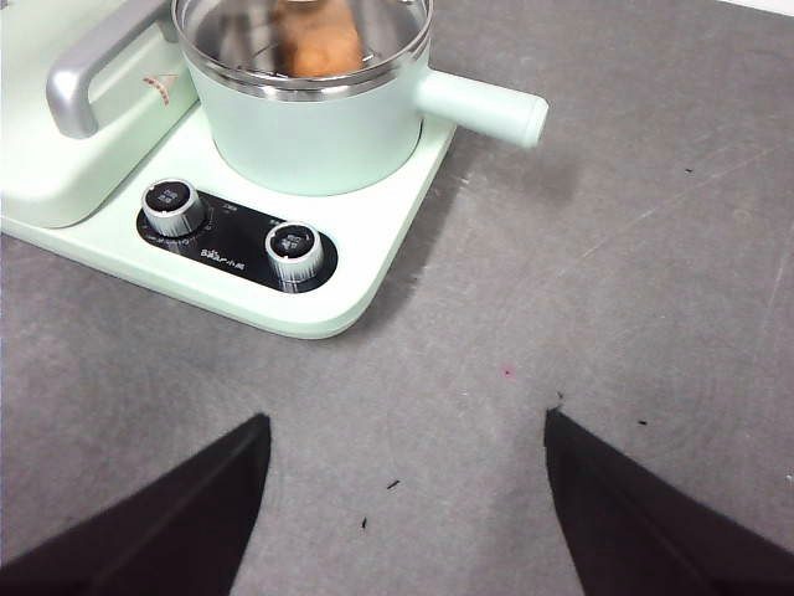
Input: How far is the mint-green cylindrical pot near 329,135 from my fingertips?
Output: 252 millimeters
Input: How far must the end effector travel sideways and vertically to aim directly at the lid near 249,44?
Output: 108 millimeters to the left; 94 millimeters up
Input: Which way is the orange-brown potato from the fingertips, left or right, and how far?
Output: 55 millimeters to the left
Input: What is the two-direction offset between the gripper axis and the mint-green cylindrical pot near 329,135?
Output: 47 millimeters to the left; 40 millimeters up
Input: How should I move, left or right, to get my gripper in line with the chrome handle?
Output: left
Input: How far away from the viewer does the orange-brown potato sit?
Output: 345 millimeters
